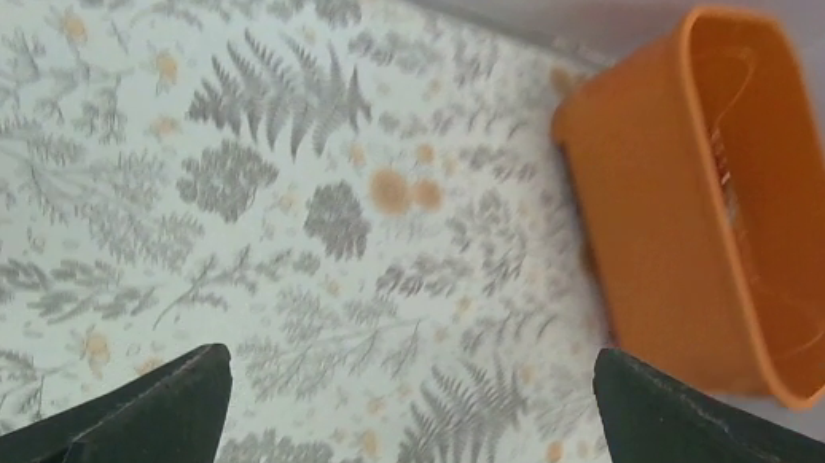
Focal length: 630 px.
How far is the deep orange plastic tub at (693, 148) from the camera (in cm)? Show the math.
Physical size ≈ 32.5 cm
Opposite edges: (657, 41), (768, 393)
Size in pixels = √((768 − 657)² + (393 − 41)²) = 369 px
Depth = focal length × physical size ÷ size in pixels = 630 × 32.5 ÷ 369 = 55.5 cm
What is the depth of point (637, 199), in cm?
59.0
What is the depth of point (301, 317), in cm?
45.6
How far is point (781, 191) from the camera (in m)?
0.73
